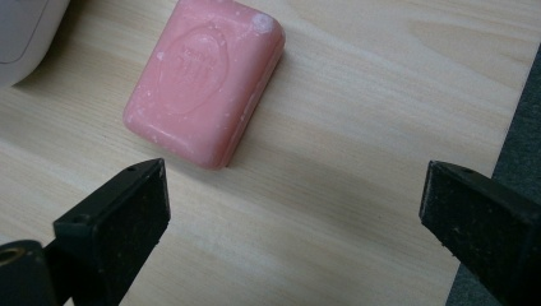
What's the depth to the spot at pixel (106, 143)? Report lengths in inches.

roughly 6.5 inches

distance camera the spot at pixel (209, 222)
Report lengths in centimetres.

roughly 15.1 centimetres

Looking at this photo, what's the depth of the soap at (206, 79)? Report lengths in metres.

roughly 0.127 metres

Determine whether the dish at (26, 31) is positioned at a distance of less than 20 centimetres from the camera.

yes

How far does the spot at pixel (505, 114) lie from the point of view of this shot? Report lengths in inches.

roughly 5.2 inches

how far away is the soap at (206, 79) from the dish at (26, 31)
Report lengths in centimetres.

roughly 10.2 centimetres

